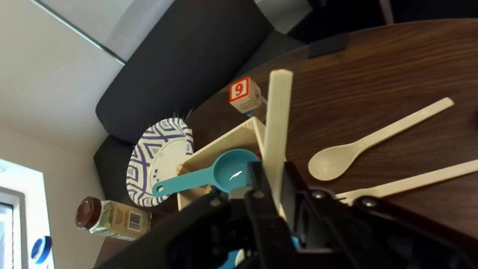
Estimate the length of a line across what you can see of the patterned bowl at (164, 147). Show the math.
True span ≈ 15.0 cm
Edges: (134, 202), (181, 119)
Span in the image = sqrt((181 - 134)^2 + (202 - 119)^2) = 95 px
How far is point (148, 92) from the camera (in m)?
1.365
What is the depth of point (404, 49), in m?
0.338
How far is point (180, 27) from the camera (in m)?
1.331
